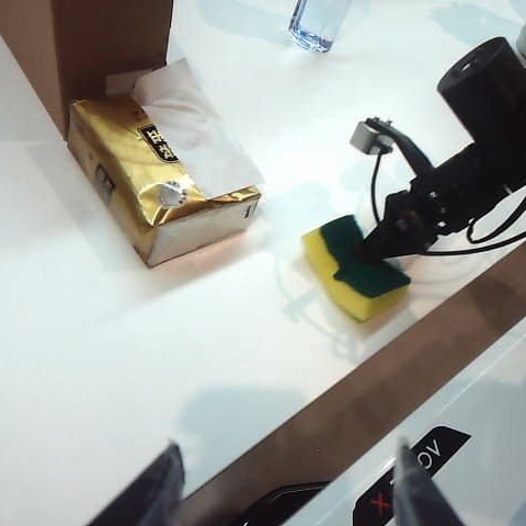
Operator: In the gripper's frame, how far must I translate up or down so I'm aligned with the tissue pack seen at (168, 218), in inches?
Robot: 3 in down
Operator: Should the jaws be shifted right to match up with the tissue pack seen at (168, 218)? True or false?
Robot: False
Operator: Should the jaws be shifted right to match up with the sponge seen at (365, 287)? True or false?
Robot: True
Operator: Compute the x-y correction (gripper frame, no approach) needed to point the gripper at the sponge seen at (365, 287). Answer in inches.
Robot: 1 in right and 7 in down
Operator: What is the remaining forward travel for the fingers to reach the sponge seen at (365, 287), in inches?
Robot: 13 in
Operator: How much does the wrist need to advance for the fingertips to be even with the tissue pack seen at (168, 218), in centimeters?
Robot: 28 cm
